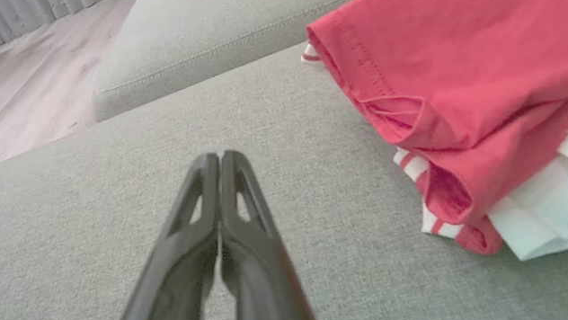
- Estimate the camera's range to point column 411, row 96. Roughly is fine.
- Its depth is about 22 cm.
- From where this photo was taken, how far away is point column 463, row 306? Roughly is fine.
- It's roughly 18 cm from the lens.
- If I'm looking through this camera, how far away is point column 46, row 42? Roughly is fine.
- It's 289 cm away.
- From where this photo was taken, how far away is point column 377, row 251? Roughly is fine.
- Roughly 21 cm from the viewpoint.
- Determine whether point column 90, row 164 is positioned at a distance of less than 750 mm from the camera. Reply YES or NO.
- YES
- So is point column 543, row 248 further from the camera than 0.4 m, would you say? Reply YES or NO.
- NO
